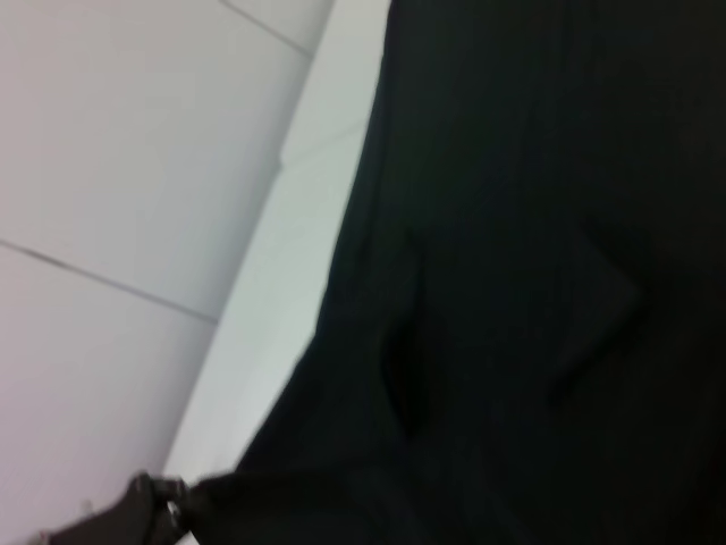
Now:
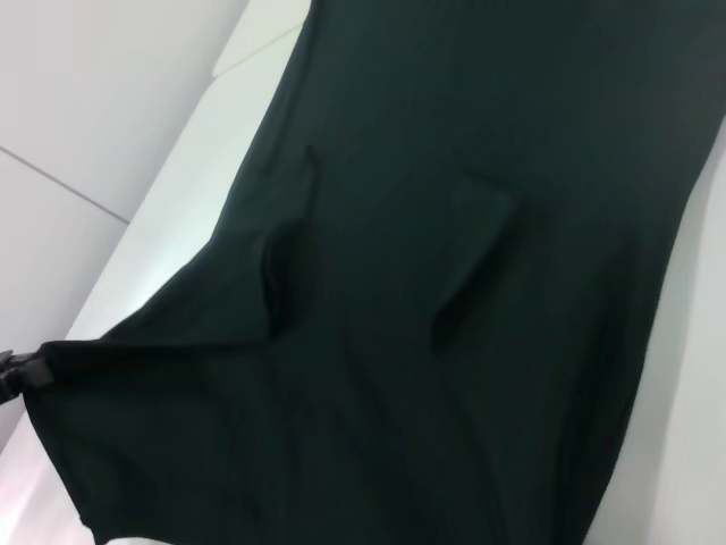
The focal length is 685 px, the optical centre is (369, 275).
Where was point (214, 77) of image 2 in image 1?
[283, 166]
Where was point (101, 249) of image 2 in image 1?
[193, 352]
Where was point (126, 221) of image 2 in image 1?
[214, 321]
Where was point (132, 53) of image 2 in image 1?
[197, 150]
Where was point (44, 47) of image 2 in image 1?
[111, 162]
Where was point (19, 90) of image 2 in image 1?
[93, 211]
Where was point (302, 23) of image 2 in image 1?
[372, 117]
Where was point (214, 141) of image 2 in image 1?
[295, 248]
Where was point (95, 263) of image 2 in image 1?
[189, 368]
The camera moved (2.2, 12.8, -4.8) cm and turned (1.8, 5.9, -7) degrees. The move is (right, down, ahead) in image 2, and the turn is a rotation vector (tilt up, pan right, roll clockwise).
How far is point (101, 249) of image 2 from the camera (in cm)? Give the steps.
Match in image 1: (193, 352)
Lens distortion: small
Without the rotation = (193, 352) rotated by (-1.8, -5.9, 7) degrees = (105, 349)
Shift in y = 349 − 249 = 100 px
Pixels from centre = 349 − 275 = 74 px
Depth = (focal length × move down − pixels from centre × move ahead) / shift = (685 × 12.8 − 74 × (-4.8)) / 100 = (8768 − (-355.2)) / 100 = 9123.2 / 100 = 91.2 cm
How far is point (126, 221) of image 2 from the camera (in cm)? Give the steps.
Match in image 1: (214, 321)
Lens distortion: small
Without the rotation = (214, 321) rotated by (-1.8, -5.9, 7) degrees = (132, 320)
Shift in y = 320 − 221 = 99 px
Pixels from centre = 320 − 275 = 45 px
Depth = (focal length × move down − pixels from centre × move ahead) / shift = (685 × 12.8 − 45 × (-4.8)) / 99 = (8768 − (-216)) / 99 = 8984 / 99 = 90.7 cm
